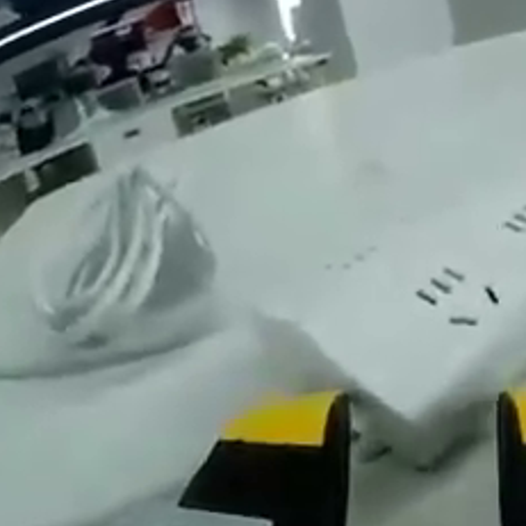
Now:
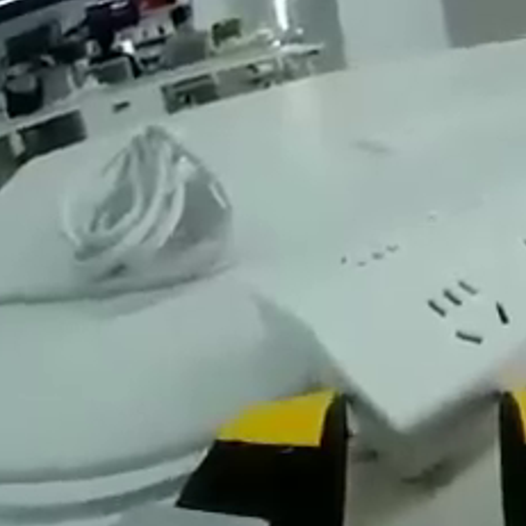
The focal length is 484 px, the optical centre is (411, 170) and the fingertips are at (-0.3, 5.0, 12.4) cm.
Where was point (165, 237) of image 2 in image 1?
[142, 296]
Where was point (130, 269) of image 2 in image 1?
[109, 336]
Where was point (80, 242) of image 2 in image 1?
[54, 311]
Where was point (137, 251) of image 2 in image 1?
[115, 313]
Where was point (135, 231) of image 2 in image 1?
[110, 293]
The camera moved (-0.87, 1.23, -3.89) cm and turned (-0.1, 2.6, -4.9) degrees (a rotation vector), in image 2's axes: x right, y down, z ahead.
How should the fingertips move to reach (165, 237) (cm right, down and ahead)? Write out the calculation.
Match in image 1: (142, 296)
Lens distortion: too large to triangulate
Estimated depth ≈ 22.3 cm
Right of the camera ≈ -12.6 cm
Down from the camera ≈ 3.5 cm
Offset = (right, down, depth) - fingertips = (-12.6, 3.5, 22.3) - (-0.3, 5.0, 12.4) = (-12.3, -1.5, 9.9) cm
Between the fingers? no
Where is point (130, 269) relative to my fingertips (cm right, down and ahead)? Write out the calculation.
Match in image 1: (109, 336)
Lens distortion: too large to triangulate
Estimated depth ≈ 21.5 cm
Right of the camera ≈ -14.4 cm
Down from the camera ≈ 5.1 cm
Offset = (right, down, depth) - fingertips = (-14.4, 5.1, 21.5) - (-0.3, 5.0, 12.4) = (-14.1, 0.1, 9.1) cm
Between the fingers? no
